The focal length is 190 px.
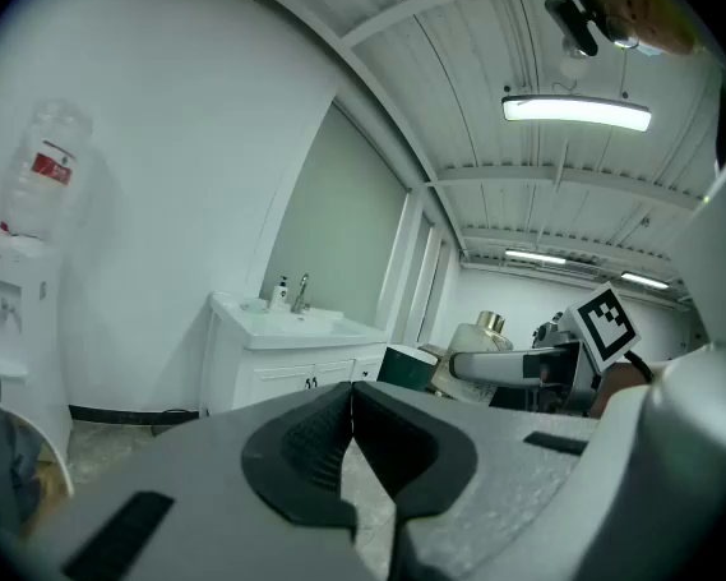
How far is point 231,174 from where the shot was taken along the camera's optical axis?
2.334ft

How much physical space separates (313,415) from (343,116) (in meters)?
1.885

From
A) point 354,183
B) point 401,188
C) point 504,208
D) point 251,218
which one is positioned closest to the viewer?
point 251,218

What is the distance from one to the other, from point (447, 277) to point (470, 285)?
997 millimetres

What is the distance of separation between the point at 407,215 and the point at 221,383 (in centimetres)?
228.8

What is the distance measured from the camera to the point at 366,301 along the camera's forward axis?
1.968m

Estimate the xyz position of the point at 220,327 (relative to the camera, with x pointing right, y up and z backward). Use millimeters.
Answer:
(-615, -163, -699)

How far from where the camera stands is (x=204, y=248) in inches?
27.48

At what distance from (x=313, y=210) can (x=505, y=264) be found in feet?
13.693

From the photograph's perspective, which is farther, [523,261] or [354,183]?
[523,261]

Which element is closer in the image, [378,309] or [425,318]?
[378,309]

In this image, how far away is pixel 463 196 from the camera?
238.2 centimetres

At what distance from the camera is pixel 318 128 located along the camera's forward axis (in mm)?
1002

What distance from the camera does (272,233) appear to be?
94.8 cm

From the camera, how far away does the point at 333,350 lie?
0.836 metres

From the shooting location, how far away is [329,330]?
118.0cm

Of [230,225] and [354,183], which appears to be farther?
[354,183]

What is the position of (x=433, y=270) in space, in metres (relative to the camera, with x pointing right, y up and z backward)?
(1.065, 0.307, -2.851)

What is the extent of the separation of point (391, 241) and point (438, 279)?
1.628 m

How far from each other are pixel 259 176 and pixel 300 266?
613mm

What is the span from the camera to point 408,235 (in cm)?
213.2

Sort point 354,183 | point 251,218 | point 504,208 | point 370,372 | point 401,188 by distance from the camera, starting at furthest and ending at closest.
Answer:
point 504,208 > point 401,188 > point 354,183 > point 370,372 > point 251,218

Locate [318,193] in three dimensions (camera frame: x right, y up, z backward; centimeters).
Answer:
(-30.5, 68.3, -124.0)
